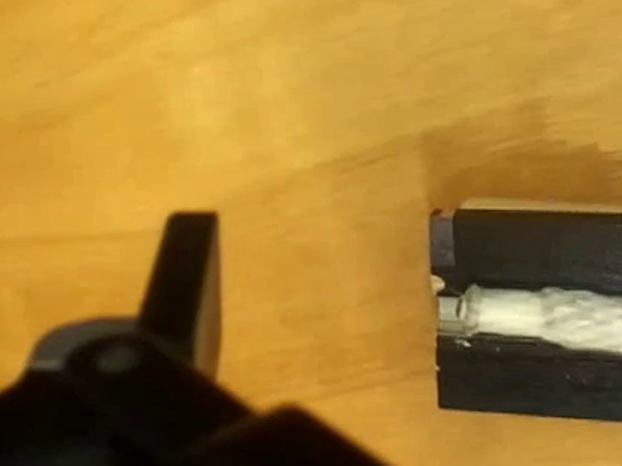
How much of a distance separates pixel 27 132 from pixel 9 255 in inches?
2.24

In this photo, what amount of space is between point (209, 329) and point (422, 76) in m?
0.282

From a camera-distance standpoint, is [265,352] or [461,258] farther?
[265,352]

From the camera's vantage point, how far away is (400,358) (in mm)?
438

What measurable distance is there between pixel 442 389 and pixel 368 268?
0.071m

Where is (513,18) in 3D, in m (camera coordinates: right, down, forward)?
(0.073, -0.078, 0.387)

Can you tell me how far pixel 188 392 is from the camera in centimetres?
11.2

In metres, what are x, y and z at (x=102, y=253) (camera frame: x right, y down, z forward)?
(-0.088, 0.008, 0.462)

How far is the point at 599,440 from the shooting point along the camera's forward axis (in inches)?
16.76

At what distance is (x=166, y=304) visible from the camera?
0.429 feet

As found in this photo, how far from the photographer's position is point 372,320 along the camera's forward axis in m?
0.437

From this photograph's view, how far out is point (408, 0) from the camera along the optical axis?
0.396 m

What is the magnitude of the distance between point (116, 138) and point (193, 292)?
0.322 m

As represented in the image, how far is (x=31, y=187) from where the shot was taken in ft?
1.517

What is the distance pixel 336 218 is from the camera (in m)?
0.428

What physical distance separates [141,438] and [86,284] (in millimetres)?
373

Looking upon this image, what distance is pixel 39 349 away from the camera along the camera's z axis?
47.4 centimetres

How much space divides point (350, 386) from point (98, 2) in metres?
0.186

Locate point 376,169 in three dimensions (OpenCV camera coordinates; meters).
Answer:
(0.025, -0.025, 0.418)
